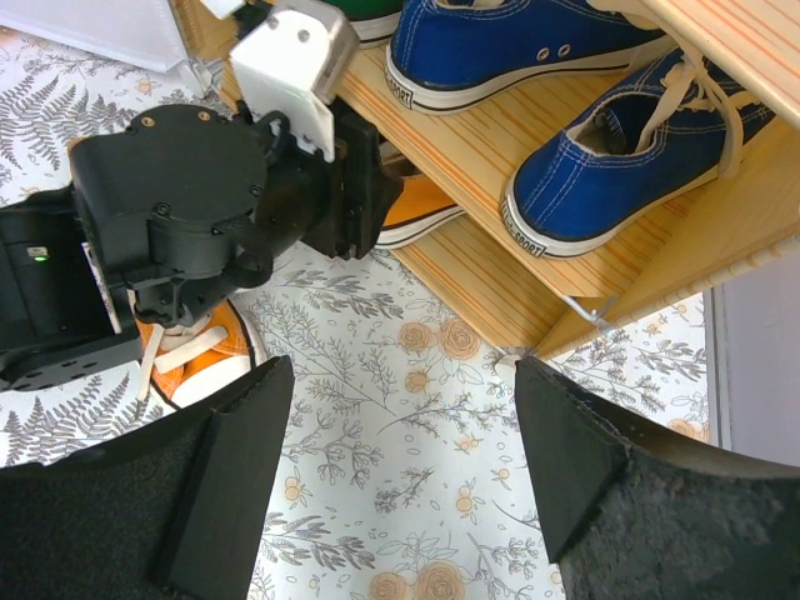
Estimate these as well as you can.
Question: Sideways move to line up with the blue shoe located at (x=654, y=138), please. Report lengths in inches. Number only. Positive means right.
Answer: 5.5

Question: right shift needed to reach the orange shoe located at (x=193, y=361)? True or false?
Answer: False.

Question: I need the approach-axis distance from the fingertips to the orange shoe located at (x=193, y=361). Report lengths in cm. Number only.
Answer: 11.5

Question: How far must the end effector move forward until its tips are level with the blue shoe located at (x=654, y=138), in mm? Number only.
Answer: 163

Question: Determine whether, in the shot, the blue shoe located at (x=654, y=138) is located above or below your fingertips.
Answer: Above.

